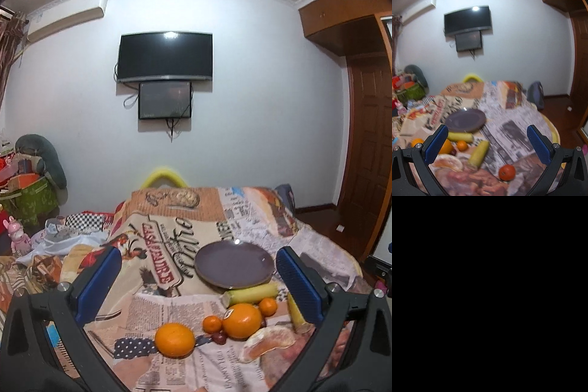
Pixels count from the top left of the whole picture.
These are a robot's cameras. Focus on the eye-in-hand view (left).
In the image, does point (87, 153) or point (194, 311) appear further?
point (87, 153)

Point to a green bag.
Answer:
(30, 196)

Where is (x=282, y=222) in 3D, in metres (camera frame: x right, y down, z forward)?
(0.310, 0.096, 0.614)

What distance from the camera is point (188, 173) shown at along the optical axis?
1517mm

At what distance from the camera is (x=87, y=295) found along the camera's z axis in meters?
0.068

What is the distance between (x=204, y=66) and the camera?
1159mm

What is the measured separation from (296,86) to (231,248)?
1726mm

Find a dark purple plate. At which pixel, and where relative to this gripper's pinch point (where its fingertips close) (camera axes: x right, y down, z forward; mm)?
[233, 268], offset (87, 140, 280)

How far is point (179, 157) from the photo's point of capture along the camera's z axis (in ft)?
4.774

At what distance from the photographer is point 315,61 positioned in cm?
127.0

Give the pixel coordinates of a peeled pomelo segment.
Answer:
(270, 347)

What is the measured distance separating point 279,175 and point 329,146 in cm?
80.1

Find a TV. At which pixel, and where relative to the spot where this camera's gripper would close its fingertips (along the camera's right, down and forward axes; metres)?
[165, 57], offset (-0.230, -1.059, 0.953)

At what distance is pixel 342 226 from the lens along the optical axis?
61.60 inches

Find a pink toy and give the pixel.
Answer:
(18,237)

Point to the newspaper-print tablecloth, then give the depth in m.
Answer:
(169,305), 0.319 m

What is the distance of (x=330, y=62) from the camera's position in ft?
4.213

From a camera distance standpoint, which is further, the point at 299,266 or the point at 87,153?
the point at 87,153

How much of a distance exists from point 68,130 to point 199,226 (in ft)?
4.483

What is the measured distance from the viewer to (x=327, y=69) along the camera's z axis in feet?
4.330

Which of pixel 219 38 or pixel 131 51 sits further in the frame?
pixel 219 38

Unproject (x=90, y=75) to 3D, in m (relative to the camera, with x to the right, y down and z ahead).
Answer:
(-0.856, -0.960, 1.070)

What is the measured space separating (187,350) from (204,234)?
0.400 meters
